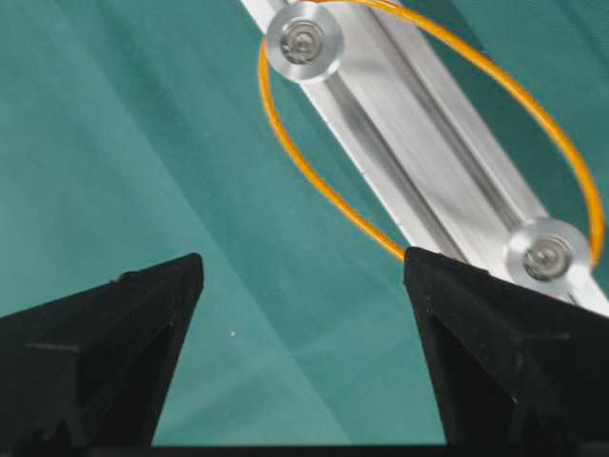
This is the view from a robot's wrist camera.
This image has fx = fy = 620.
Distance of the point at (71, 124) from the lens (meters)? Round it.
about 0.36 meters
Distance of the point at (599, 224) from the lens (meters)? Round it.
about 0.26 meters
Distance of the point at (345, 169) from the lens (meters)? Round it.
about 0.34 meters
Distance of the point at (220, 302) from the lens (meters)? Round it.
about 0.36 meters
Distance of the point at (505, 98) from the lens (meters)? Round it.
about 0.31 meters
